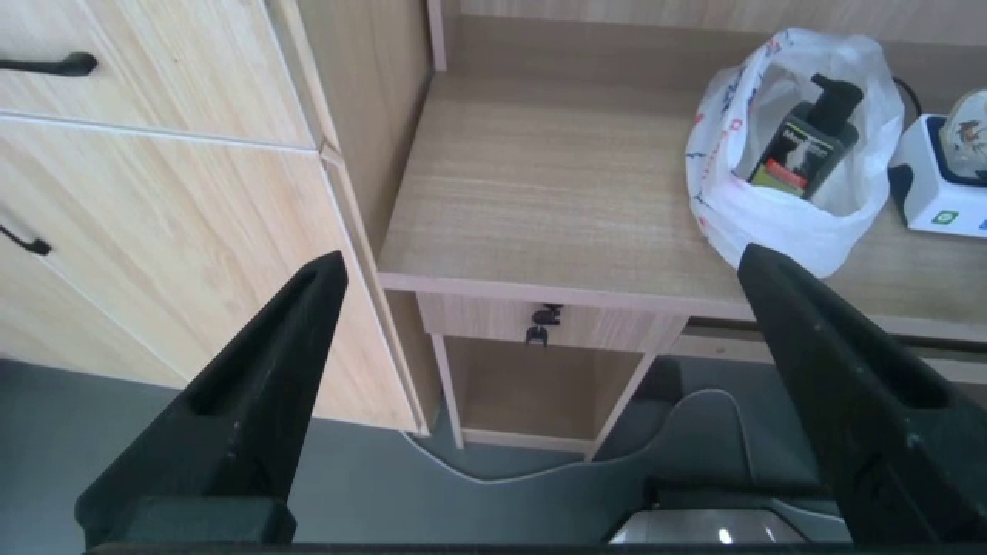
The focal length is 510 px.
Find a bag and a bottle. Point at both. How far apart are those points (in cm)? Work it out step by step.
Bag: pixel (745, 215), depth ≈ 42.4 cm
Bottle: pixel (813, 139), depth ≈ 45.4 cm
Difference across the image ≈ 10.6 cm
Depth difference = 45.4 − 42.4 = 3.0 cm
Straight-line distance = √(difference across the image² + depth difference²) = √(10.6² + 3.0²) = 11.0 cm
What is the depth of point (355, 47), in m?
0.426
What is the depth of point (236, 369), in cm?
9.4
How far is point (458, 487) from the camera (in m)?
1.008
